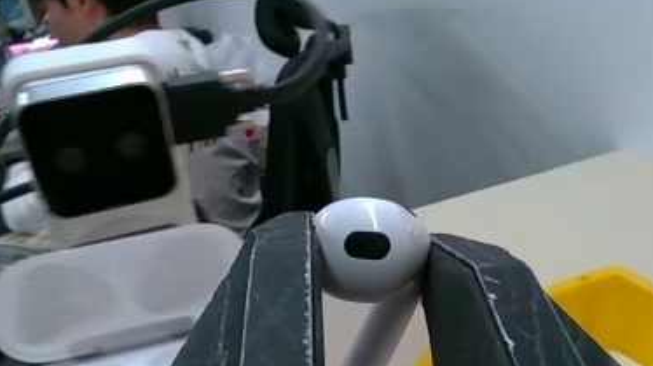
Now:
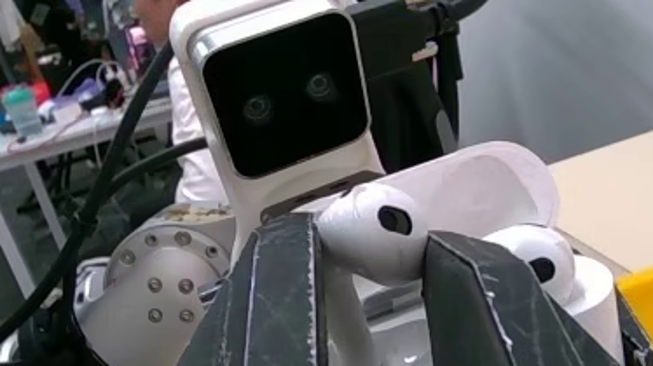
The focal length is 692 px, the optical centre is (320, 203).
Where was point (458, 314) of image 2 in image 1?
on the gripper
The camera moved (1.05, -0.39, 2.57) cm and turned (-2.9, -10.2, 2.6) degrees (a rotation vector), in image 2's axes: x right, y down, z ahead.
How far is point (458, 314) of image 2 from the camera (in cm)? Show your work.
In image 1: it moves with the camera, so can't triangulate
Depth ≈ 7.9 cm
